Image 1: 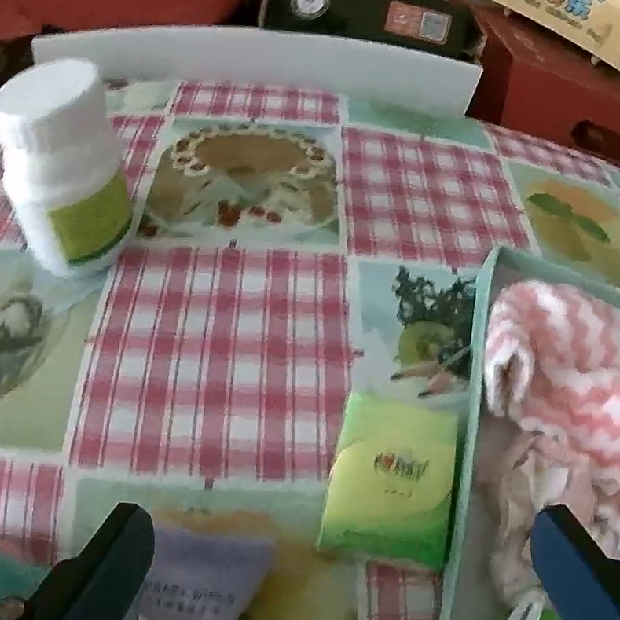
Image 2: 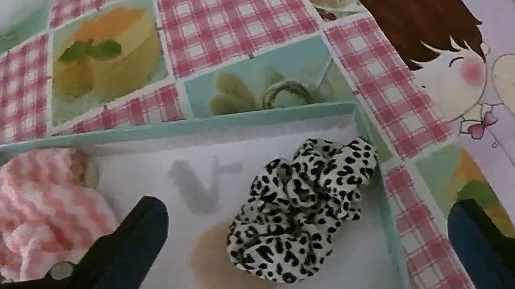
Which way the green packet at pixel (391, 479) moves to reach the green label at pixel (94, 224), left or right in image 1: left.
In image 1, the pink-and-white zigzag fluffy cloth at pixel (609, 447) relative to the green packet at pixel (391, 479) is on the right.
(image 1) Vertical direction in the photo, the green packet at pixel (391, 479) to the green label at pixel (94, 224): up.
